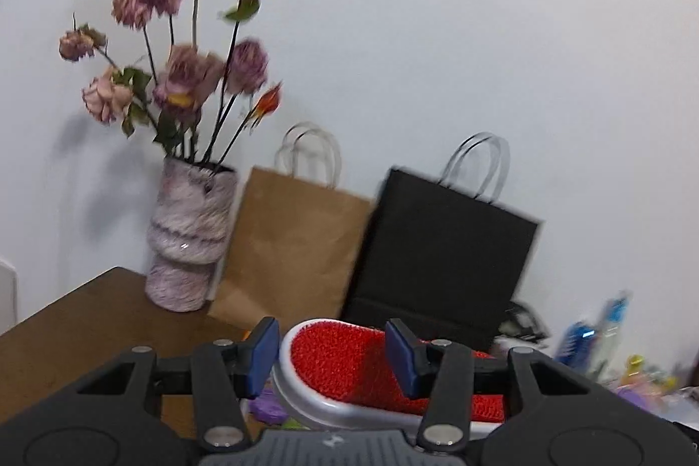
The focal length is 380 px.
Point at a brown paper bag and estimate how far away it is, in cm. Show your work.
Position in the image: (299, 231)
Endpoints: (237, 214), (357, 251)
Size in the image = √((357 − 237)² + (251 − 214)²) = 126 px
True size ≈ 20.7 cm
Depth = focal length × true size ÷ size in the image = 380 × 20.7 ÷ 126 = 62.4 cm
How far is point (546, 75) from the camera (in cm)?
58.5
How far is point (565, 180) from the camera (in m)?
0.622
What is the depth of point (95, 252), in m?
0.671
